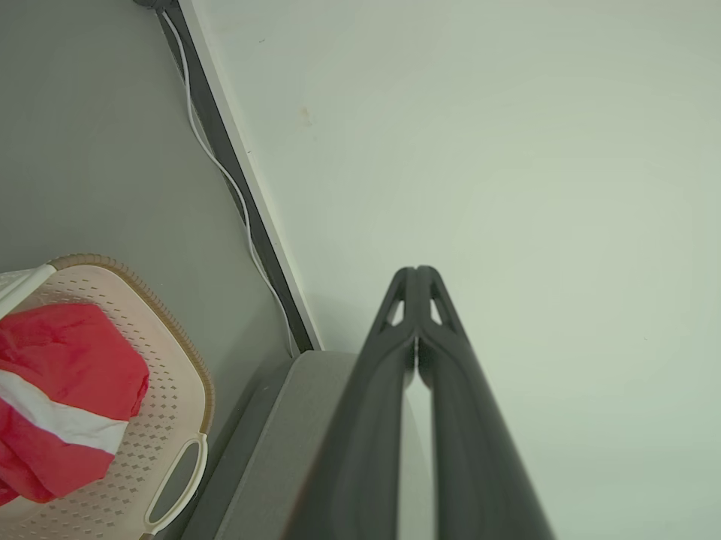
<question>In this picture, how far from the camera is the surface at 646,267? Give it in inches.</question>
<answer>22.6 in.</answer>
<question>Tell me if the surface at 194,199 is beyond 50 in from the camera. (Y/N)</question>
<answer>N.</answer>
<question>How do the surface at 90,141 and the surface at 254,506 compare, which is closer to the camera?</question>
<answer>The surface at 90,141.</answer>
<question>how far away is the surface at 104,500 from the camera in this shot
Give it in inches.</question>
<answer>15.8 in.</answer>
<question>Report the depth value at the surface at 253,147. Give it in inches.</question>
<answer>25.1 in.</answer>
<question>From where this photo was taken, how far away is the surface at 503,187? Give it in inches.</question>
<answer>22.3 in.</answer>
